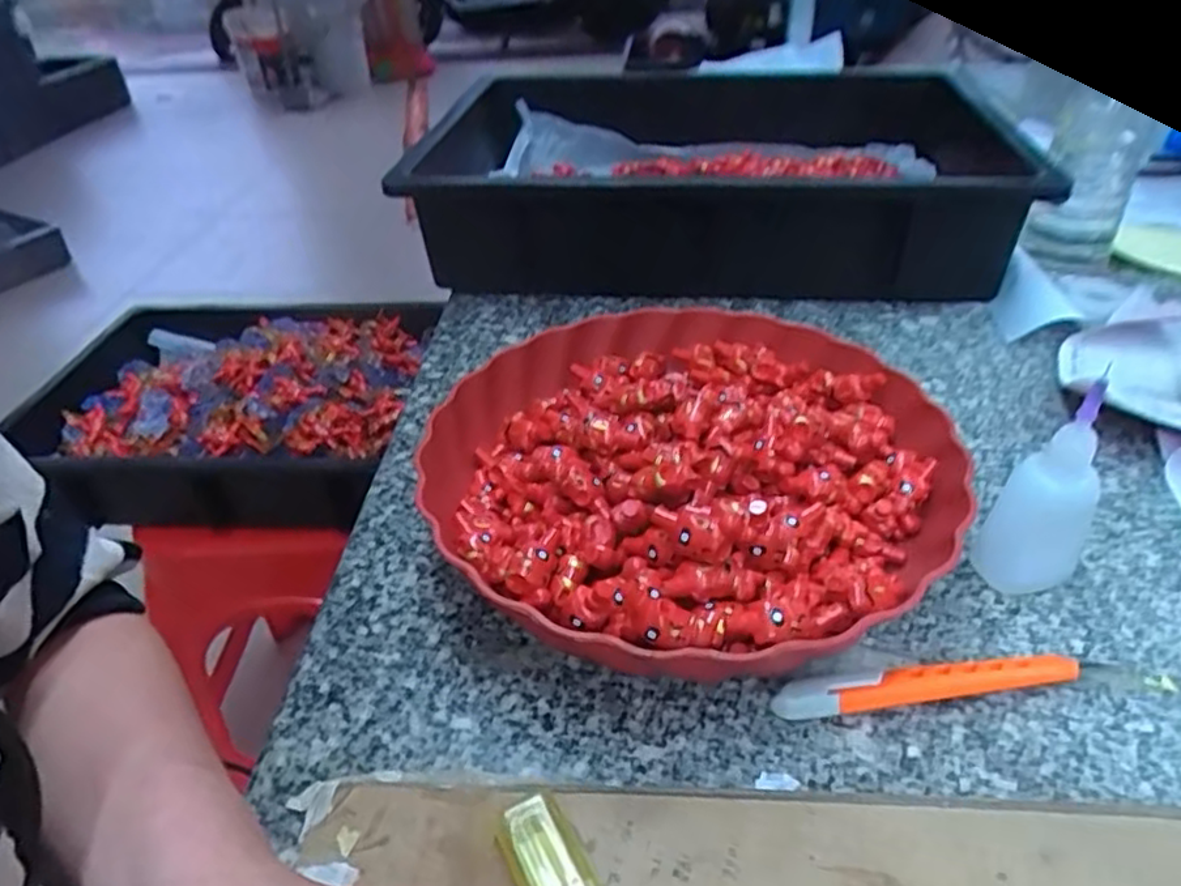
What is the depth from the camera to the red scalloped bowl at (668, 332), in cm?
37.5
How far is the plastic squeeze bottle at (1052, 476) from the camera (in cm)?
32.6
